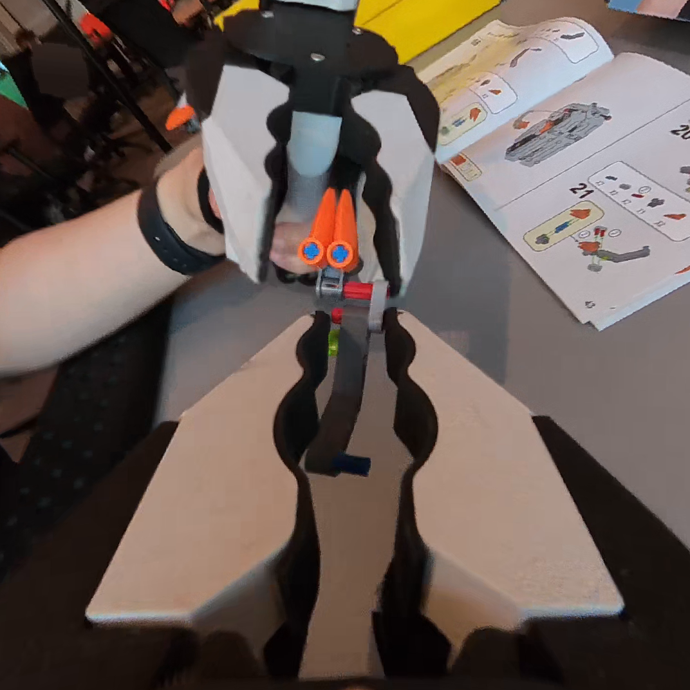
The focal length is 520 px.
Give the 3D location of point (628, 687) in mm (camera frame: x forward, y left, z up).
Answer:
(54, -31, -37)

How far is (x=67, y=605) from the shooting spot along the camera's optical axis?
0.214 ft

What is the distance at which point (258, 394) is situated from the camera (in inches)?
4.00

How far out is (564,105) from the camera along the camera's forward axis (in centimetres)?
30.2

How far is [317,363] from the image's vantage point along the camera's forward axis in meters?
0.129

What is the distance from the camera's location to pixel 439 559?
0.069 m

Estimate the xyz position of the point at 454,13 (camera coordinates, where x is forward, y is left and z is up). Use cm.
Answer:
(49.1, -10.4, 31.0)

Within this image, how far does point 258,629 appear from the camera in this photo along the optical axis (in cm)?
7.1

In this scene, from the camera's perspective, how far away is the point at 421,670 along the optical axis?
6.03 inches

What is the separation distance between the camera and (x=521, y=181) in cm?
28.0

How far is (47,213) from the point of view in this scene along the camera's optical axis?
122.48 inches
